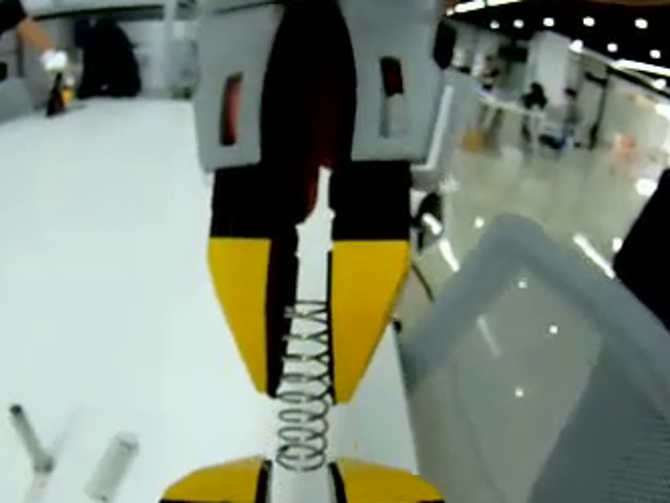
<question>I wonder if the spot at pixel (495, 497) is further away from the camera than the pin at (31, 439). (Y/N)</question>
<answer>Y.</answer>
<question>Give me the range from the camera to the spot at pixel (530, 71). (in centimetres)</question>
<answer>520.9cm.</answer>
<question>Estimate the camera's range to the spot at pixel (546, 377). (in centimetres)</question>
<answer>26.2cm.</answer>
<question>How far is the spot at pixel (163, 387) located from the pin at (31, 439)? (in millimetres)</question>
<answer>119mm.</answer>
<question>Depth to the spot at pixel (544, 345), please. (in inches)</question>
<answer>10.8in.</answer>
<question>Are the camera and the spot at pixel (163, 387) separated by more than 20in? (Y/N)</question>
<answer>N.</answer>
